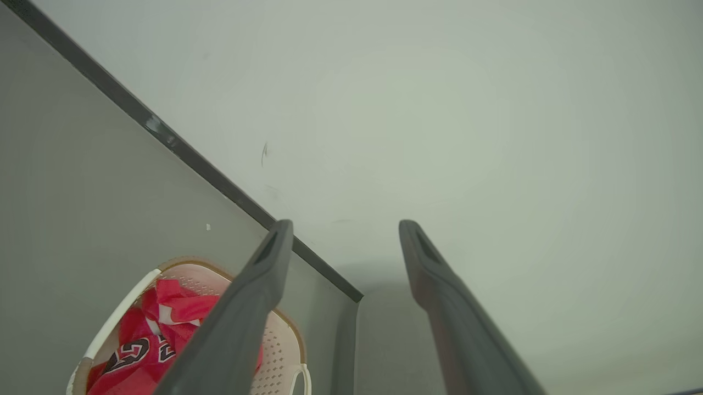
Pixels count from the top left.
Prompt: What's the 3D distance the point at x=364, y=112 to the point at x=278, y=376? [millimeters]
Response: approx 523 mm

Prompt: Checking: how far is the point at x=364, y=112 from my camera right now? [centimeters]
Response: Around 54.4 cm.

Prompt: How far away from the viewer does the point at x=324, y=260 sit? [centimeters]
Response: About 83.4 cm.

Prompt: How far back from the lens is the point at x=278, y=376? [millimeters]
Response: About 458 mm from the camera.

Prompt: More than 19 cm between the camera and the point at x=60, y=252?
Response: yes

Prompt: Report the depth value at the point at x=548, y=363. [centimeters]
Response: That's 113.5 cm.

